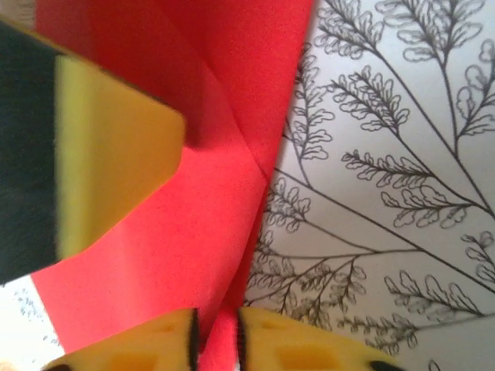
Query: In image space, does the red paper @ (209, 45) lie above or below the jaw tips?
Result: Above
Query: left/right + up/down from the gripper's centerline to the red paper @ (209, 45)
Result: Left by 0.002 m, up by 0.068 m
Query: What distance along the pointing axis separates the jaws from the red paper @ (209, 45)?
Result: 0.027 m
